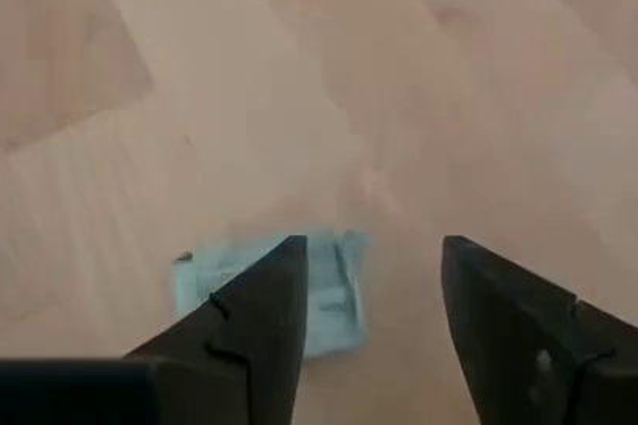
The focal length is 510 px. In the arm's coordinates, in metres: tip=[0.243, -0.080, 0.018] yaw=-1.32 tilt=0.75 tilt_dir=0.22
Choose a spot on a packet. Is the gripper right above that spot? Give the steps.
Packet: pixel (333, 298)
Going straight down, the gripper lands at: (355, 283)
Offset right in the image ≈ -0.006 m
Offset up in the image ≈ -0.005 m
Image right, in the arm's axes = (cos(yaw), sin(yaw)) = (cos(-1.32), sin(-1.32)) = (0.248, -0.969)
Image up, in the arm's axes = (-sin(yaw), cos(yaw)) = (0.969, 0.248)
Move = offset right × image right + offset up × image up = -0.006 × (0.248, -0.969) + (-0.005) × (0.969, 0.248) = (-0.006, 0.005) m
New position = tip + move = (0.243, -0.080) + (-0.006, 0.005) = (0.237, -0.075) m
Distance to move = √((-0.006)² + 0.005²) = 0.008 m
Lined up (within 0.02 m)? 0.008 < 0.02, so yes
